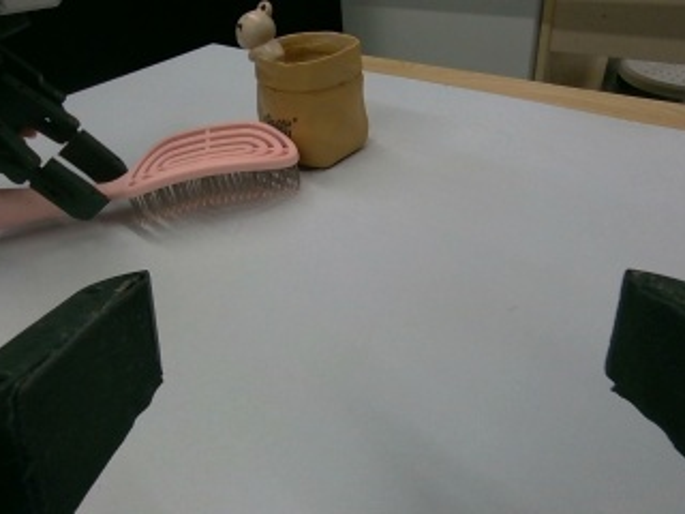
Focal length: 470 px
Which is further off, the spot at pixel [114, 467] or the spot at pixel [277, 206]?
The spot at pixel [277, 206].
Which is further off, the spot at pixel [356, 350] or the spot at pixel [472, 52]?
The spot at pixel [472, 52].
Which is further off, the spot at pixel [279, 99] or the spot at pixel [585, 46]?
The spot at pixel [585, 46].
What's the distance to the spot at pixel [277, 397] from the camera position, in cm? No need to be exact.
19 centimetres.
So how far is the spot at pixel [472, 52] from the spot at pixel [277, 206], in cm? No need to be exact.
140 centimetres.
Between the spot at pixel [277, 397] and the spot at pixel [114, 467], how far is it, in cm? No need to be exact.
7 centimetres.
